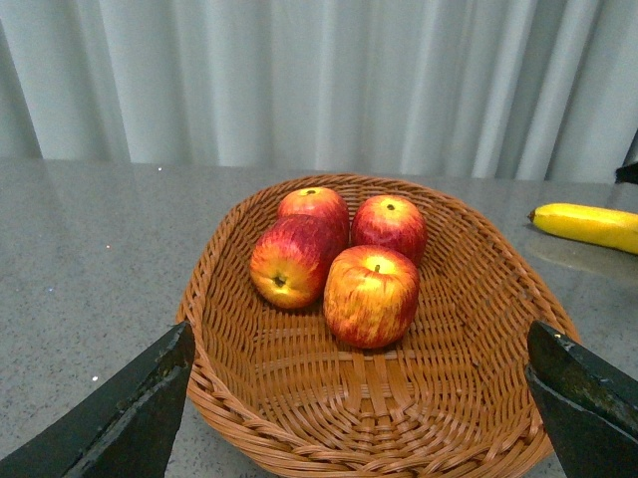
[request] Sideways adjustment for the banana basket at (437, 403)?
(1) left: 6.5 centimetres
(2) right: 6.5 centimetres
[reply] 2
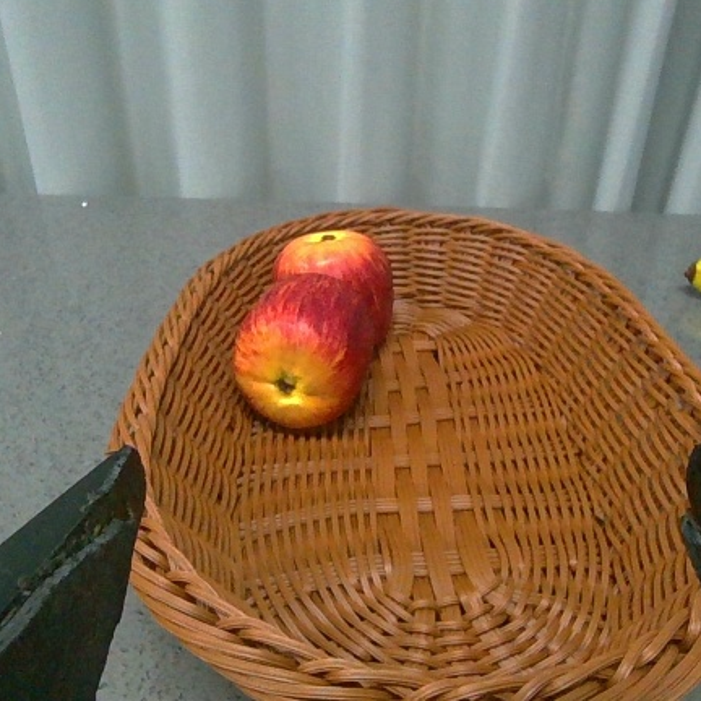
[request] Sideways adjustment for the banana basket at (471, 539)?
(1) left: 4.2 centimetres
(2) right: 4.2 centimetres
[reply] 2
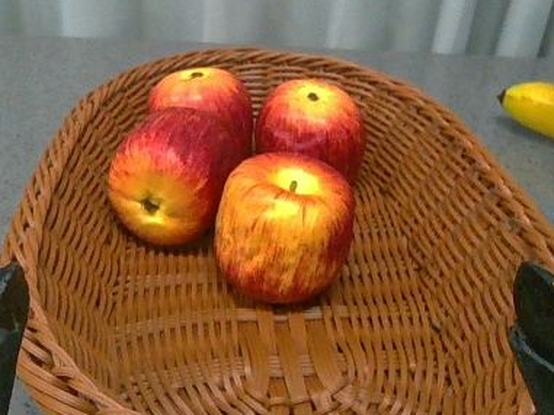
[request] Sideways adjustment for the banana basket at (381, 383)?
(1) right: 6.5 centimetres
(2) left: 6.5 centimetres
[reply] 1
